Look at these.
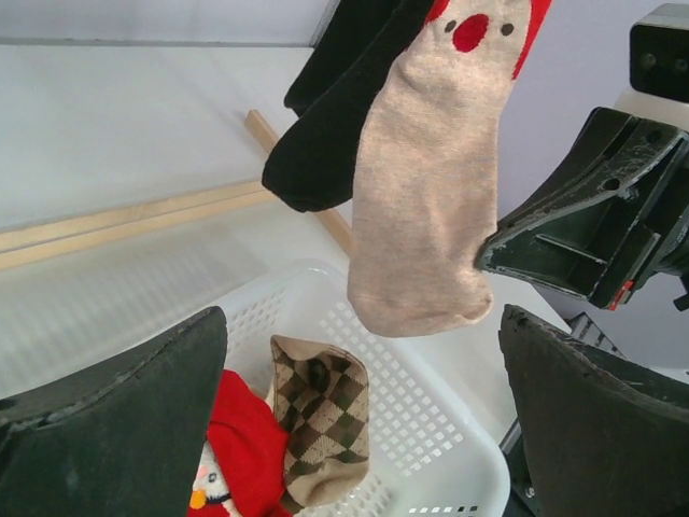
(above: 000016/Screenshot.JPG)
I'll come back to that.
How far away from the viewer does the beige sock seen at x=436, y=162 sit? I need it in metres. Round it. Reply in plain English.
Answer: Roughly 0.23 m.
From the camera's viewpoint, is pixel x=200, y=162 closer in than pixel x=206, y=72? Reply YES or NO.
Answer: YES
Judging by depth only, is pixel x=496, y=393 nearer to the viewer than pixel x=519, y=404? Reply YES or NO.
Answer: NO
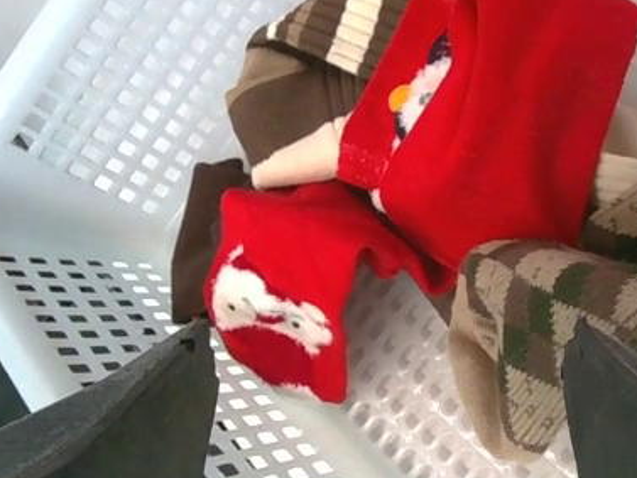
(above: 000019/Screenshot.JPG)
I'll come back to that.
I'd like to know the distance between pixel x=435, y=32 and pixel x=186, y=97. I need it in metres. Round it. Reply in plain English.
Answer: The distance is about 0.15 m.
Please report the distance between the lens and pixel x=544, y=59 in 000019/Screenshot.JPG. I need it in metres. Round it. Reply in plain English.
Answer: Looks like 0.22 m.
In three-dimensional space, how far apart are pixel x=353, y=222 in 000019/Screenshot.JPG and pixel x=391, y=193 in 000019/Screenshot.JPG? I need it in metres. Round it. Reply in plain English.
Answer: Approximately 0.02 m.
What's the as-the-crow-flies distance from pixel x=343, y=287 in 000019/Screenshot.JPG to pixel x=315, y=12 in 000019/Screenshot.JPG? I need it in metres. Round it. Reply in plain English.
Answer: My estimate is 0.13 m.
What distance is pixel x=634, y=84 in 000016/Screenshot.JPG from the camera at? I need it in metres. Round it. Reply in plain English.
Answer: I'd estimate 0.26 m.
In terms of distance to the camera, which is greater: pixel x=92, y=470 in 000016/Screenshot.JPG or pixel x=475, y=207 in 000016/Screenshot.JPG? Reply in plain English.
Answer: Pixel x=475, y=207 in 000016/Screenshot.JPG, by depth.
